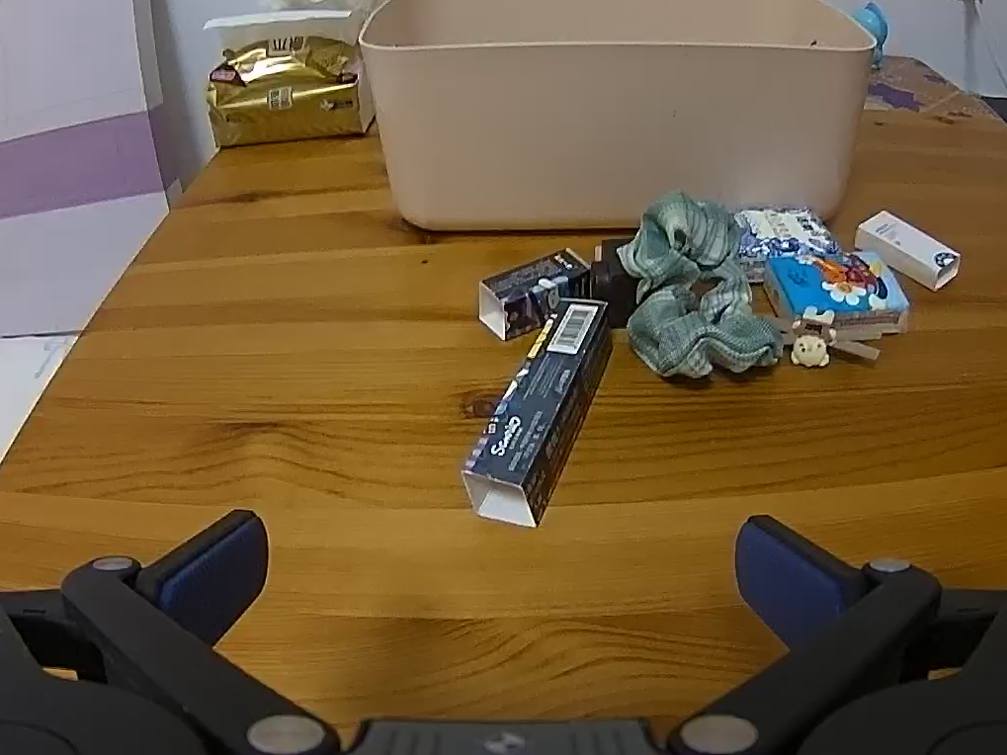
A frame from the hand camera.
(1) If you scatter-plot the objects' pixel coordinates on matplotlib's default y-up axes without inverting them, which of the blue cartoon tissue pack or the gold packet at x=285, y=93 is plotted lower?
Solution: The gold packet.
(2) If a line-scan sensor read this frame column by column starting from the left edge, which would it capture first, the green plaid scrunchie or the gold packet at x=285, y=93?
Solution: The gold packet.
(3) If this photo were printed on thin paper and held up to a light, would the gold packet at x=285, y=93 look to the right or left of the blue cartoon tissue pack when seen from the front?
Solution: Left.
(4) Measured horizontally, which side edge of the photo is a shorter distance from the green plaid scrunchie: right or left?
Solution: Right.
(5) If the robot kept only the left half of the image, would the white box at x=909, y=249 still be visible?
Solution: No.
